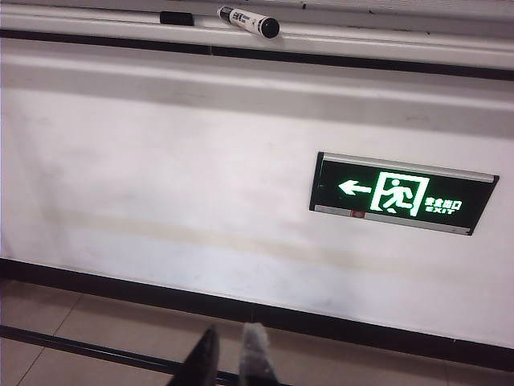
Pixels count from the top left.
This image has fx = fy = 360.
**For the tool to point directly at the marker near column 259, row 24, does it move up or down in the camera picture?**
Up.

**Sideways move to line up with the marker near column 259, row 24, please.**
2 millimetres to the right.

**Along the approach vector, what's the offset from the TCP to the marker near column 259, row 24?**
261 millimetres.

